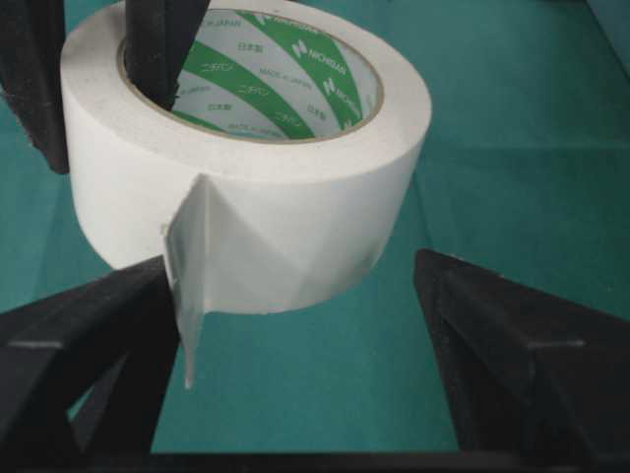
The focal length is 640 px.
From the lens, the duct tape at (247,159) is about 14 cm away.
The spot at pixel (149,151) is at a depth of 13 cm.
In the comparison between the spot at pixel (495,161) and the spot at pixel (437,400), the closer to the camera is the spot at pixel (437,400).
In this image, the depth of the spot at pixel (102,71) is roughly 15 cm.
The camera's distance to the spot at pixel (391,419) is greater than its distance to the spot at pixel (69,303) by 22 cm.
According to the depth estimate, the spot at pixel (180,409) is 32 cm from the camera.
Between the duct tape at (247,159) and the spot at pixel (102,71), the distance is 5 cm.
